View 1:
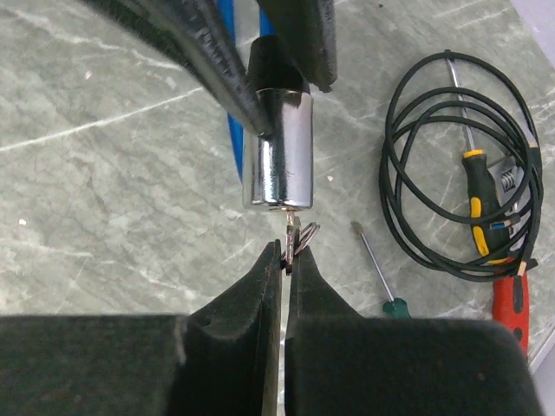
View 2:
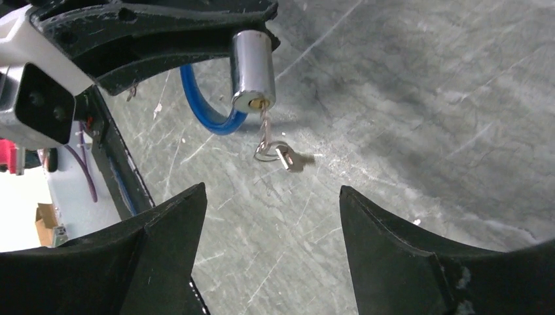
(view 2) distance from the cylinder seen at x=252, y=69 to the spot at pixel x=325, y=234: 14.9 centimeters.
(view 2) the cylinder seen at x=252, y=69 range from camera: 14.9 centimeters.
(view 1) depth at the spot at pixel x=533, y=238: 30.3 centimeters.
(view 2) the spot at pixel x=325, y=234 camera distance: 23.6 centimeters.
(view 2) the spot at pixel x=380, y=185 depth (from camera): 20.3 centimeters.
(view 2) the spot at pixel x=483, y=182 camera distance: 16.3 centimeters.
